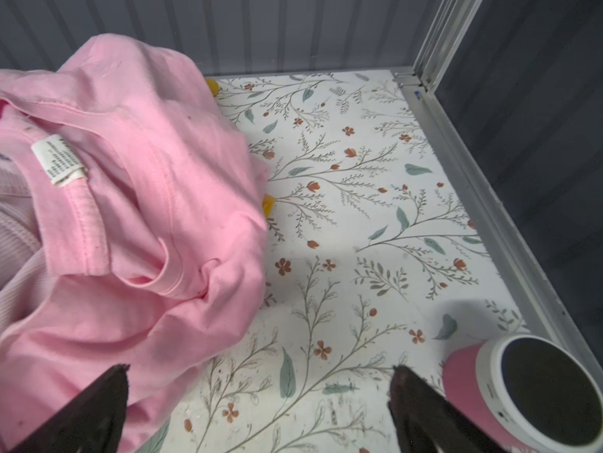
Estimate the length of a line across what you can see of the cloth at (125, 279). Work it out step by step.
Actual size ~ 32.4 cm
Opposite edges: (109, 34), (137, 446)
Apparent size = sqrt((137 - 109)**2 + (446 - 34)**2) = 413 px
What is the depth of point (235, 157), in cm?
20.0
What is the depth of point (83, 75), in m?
0.238
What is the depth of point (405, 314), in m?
0.238
